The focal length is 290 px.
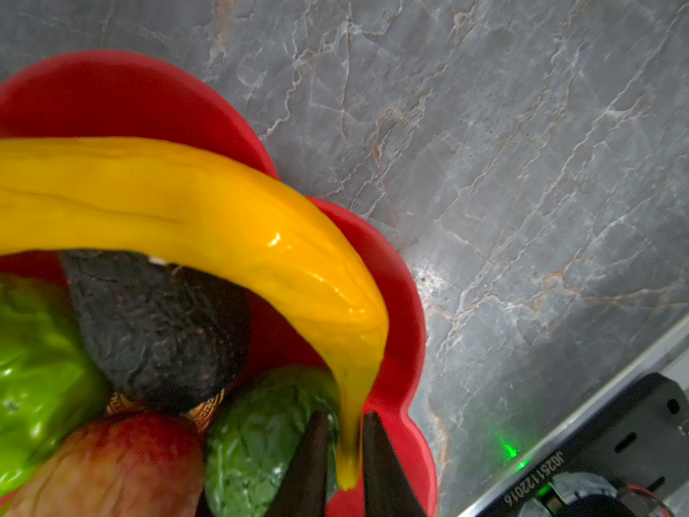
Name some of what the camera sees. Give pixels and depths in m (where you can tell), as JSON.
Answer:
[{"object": "red plate", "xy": [121, 98], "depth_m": 0.090}, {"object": "yellow banana", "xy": [175, 210]}]

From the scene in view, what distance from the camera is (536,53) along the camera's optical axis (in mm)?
144

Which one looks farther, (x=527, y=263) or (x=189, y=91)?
(x=527, y=263)

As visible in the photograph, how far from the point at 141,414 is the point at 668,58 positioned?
11.24 inches

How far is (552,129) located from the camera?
0.494ft

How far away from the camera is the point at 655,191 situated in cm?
16.1

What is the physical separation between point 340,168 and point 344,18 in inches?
2.47

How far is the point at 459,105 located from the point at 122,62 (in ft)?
0.450

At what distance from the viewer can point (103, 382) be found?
4.33 inches

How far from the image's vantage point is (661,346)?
6.98 inches

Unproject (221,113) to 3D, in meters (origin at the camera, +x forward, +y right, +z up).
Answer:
(0.089, -0.038, 0.042)

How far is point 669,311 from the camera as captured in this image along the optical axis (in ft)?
0.571

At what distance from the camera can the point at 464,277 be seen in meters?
0.159

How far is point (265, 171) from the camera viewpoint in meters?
0.093

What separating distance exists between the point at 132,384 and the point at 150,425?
0.047ft

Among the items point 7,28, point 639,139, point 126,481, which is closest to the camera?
point 126,481

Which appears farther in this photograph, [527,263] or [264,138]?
[527,263]

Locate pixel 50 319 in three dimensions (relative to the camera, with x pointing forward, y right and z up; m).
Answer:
(0.101, -0.102, -0.020)
